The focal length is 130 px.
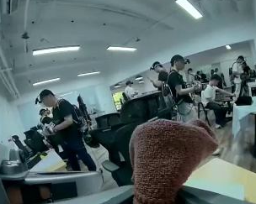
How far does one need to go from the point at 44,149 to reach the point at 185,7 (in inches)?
173.65

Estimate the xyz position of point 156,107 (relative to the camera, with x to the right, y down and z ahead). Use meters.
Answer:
(0.181, 0.036, 0.808)

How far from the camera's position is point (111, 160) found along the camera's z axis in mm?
1552

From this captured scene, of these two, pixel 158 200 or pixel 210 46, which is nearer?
pixel 158 200

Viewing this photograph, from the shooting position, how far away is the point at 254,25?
244.1cm

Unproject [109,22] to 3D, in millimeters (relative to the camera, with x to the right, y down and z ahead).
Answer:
(-640, -2485, 3822)

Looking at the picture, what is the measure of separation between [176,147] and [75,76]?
652.8cm

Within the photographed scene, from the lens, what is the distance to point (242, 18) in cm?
266.3

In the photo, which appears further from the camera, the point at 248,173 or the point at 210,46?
the point at 210,46

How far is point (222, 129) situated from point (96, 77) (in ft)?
18.142

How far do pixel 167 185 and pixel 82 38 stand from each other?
5.157m

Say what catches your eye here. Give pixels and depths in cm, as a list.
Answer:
- green box (224, 190): 28.9 cm

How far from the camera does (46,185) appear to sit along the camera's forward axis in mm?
115

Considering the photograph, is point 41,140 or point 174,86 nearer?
point 174,86

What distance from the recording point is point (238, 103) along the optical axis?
1306 mm

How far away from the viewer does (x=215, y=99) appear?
2.540m

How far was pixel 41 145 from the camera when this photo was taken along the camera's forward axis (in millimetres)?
2463

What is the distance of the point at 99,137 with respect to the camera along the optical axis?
144.7 cm
